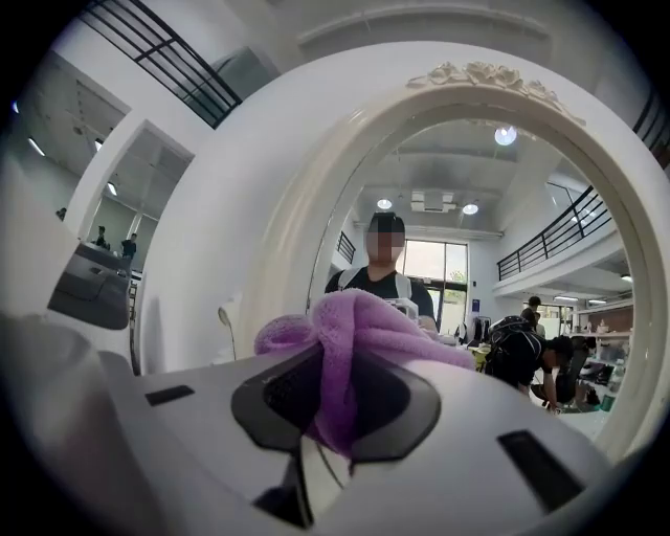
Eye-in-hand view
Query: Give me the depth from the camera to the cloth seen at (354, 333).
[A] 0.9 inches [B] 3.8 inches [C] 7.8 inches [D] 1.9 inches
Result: B
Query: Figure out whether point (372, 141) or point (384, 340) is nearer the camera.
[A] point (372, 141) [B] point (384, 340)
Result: B
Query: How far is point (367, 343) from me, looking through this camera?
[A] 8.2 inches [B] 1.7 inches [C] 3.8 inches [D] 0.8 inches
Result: C
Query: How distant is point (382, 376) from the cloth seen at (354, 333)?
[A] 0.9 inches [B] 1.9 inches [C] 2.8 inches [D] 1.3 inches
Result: D
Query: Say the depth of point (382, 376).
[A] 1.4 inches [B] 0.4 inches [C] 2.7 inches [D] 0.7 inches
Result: C
